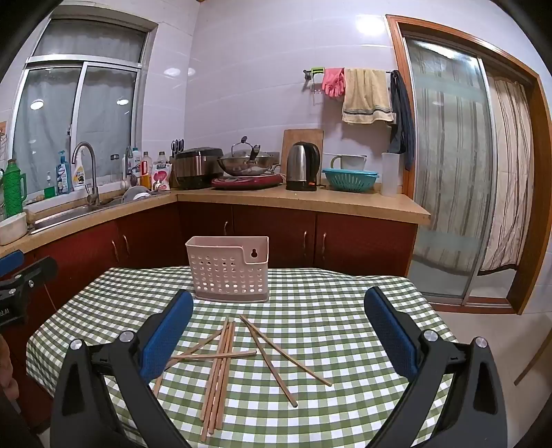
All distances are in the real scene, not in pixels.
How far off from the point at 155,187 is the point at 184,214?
14.18 inches

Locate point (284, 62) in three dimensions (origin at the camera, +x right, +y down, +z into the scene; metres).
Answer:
(0.042, -1.159, 1.099)

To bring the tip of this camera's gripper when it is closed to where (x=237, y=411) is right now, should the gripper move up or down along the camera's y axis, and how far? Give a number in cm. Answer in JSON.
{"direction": "down", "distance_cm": 21.7}

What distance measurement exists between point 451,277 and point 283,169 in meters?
1.550

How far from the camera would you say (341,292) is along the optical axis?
0.514m

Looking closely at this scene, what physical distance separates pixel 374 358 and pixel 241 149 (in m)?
0.998

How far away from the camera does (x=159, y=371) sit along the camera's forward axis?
2.60 inches

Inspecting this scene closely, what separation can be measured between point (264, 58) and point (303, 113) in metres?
0.558

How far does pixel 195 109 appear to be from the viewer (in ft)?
4.842

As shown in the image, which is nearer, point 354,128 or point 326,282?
point 326,282

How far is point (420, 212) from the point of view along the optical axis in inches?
23.26

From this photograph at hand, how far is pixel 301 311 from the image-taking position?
45.2cm

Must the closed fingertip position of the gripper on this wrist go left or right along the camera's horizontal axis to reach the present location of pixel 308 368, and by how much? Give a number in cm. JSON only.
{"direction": "right", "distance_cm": 5.0}

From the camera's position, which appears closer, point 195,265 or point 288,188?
point 195,265

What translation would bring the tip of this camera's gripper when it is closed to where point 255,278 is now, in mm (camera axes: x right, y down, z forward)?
(-51, 66, 335)

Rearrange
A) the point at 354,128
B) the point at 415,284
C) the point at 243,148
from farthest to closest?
the point at 415,284
the point at 354,128
the point at 243,148

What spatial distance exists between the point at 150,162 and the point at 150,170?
5.7 cm

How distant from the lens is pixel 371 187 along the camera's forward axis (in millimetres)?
1070

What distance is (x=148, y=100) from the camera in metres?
1.170

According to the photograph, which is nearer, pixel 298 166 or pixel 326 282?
pixel 326 282

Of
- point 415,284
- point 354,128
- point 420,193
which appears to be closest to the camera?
point 354,128

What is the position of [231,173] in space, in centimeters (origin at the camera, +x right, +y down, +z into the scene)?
(-24.4, -31.1, 107.1)

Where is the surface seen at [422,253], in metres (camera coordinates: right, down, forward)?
(1.089, 0.155, 1.318)

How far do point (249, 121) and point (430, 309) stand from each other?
1464 millimetres

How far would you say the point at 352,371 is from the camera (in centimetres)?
28.2

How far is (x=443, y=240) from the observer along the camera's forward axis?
122.6cm

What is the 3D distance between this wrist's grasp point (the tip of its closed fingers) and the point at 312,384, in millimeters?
248
